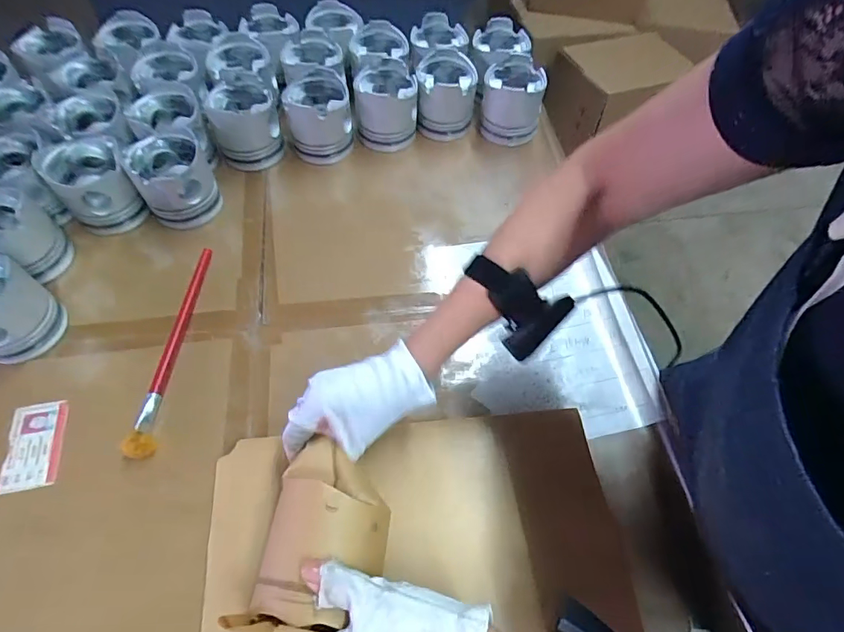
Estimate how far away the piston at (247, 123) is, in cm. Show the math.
Endpoints: (247, 76), (247, 170)
Physical size ≈ 14.0 cm
Apparent size = 170 - 76 = 94 px
Focal length ≈ 460 px
Depth = focal length · physical size / apparent size = 460 · 14.0 / 94 = 68.5 cm
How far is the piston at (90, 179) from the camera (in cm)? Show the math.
Endpoints: (67, 140), (114, 234)
Physical size ≈ 13.7 cm
Apparent size = √((114 - 67)² + (234 - 140)²) = 105 px
Depth = focal length · physical size / apparent size = 460 · 13.7 / 105 = 60.0 cm
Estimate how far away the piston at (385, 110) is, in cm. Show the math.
Endpoints: (385, 59), (385, 151)
Physical size ≈ 14.2 cm
Apparent size = 151 - 59 = 92 px
Depth = focal length · physical size / apparent size = 460 · 14.2 / 92 = 71.0 cm
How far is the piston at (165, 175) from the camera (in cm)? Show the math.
Endpoints: (151, 136), (198, 225)
Physical size ≈ 13.6 cm
Apparent size = √((198 - 151)² + (225 - 136)²) = 101 px
Depth = focal length · physical size / apparent size = 460 · 13.6 / 101 = 61.9 cm
